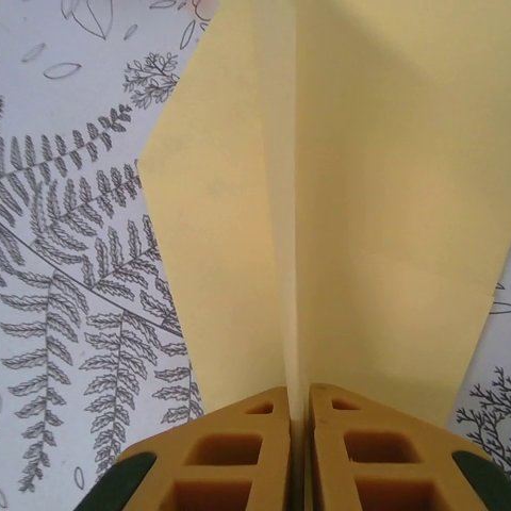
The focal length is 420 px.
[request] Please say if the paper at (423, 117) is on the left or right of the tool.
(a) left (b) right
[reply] b
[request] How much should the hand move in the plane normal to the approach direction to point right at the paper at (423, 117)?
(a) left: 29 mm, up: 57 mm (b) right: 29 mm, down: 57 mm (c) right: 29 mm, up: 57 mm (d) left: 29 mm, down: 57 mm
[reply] c
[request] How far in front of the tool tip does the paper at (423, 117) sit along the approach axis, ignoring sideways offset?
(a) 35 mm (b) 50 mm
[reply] a
